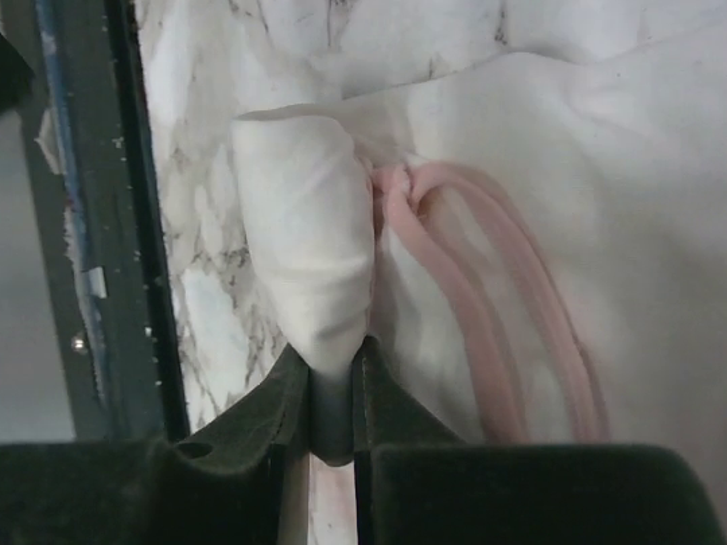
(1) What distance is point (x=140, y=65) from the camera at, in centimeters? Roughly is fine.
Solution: 23 centimeters
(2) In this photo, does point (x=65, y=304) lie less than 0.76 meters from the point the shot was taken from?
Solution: yep
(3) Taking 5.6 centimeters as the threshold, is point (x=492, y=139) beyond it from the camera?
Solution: yep
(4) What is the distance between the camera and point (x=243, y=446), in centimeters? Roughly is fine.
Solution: 8 centimeters
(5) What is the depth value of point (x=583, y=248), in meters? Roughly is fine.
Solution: 0.10 meters
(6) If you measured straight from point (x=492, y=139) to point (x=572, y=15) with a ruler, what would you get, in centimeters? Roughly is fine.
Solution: 3 centimeters
